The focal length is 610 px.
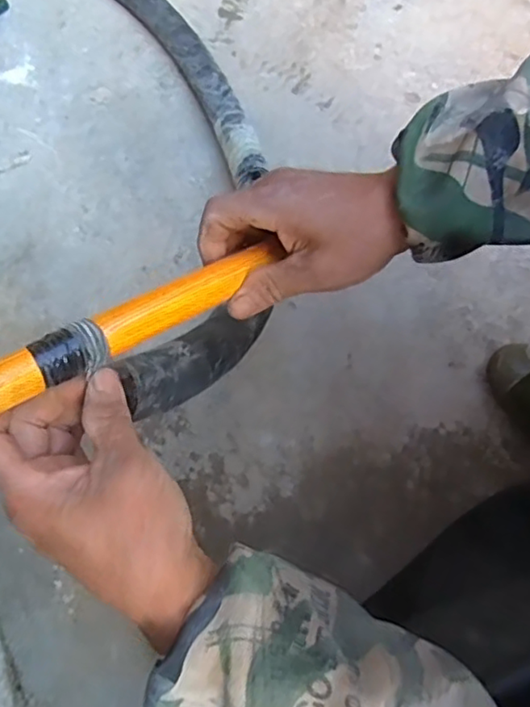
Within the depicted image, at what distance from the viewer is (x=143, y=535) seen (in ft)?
0.957

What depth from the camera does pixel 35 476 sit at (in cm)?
29.1

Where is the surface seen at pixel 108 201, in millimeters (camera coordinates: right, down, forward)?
(-221, -218, 832)

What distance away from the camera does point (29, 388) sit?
0.300 m

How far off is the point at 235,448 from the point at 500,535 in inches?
11.53

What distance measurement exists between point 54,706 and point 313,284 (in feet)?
1.829

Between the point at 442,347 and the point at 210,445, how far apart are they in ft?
1.015

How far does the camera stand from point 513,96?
31.3 cm

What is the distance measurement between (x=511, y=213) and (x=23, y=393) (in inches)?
10.68

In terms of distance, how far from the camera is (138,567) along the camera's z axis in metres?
0.290

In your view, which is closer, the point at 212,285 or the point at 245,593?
the point at 245,593

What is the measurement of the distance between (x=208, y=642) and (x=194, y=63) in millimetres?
812

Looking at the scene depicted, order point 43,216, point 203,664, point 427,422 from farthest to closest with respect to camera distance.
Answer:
point 43,216
point 427,422
point 203,664

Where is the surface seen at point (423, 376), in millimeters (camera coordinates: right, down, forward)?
(190, 22, 760)

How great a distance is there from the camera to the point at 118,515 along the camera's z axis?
0.952ft

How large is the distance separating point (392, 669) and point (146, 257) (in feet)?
2.006

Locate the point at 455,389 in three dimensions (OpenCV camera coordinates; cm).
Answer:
(22.5, 3.7, 75.2)

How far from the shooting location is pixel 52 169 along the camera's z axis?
2.769 feet

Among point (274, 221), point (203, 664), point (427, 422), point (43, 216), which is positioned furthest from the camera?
point (43, 216)

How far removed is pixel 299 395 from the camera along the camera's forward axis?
29.96 inches

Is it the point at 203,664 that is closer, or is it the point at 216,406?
the point at 203,664

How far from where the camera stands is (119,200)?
832 mm

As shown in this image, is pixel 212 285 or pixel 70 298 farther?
pixel 70 298
